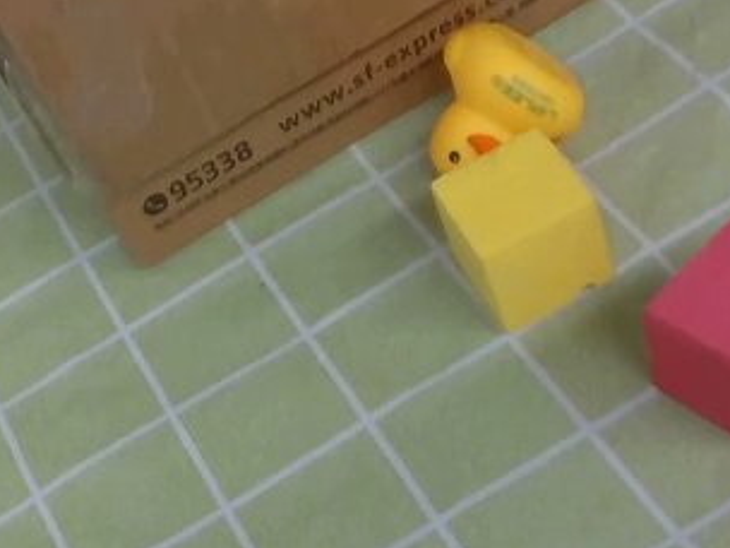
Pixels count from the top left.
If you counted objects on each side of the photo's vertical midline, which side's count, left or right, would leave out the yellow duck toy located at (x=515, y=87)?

Left.

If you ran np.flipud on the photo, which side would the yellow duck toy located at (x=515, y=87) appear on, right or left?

Right.

